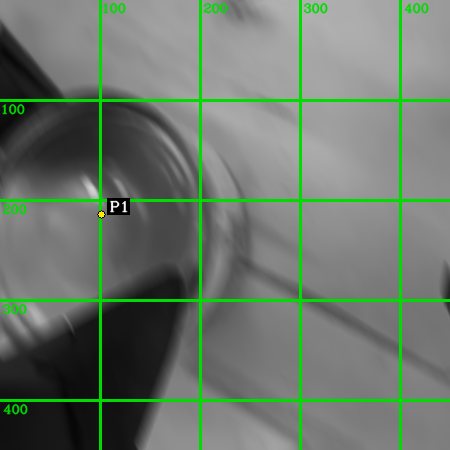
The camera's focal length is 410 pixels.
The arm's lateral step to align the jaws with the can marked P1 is 7.2cm left.
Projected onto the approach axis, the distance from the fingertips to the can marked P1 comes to 3.3cm.
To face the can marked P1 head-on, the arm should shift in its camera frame up.
